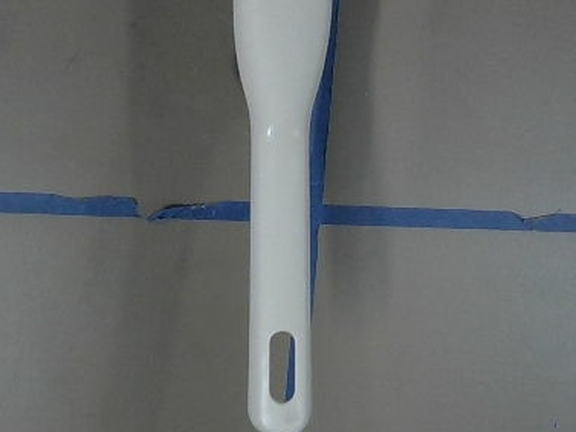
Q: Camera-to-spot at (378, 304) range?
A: 364 millimetres or so.
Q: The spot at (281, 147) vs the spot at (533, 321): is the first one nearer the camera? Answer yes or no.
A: Yes.
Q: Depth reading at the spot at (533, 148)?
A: Its depth is about 357 millimetres.
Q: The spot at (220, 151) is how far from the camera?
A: About 333 millimetres.
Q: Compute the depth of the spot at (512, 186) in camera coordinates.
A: Estimated at 360 millimetres.
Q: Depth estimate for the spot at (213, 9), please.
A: I'd estimate 317 millimetres.
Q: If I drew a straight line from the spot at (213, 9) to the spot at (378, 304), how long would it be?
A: About 165 millimetres.
